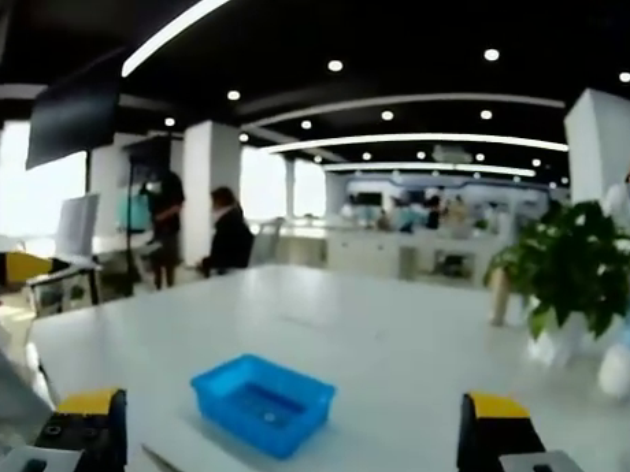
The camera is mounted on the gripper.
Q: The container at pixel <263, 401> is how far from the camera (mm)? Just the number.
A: 376
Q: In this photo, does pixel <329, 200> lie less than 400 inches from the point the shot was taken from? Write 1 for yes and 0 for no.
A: 1
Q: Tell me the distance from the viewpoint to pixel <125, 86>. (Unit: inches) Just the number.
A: 106.1
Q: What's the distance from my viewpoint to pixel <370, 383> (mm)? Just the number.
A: 441
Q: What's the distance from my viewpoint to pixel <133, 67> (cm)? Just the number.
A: 190.9
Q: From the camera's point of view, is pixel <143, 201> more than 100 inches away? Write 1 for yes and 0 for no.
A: 0
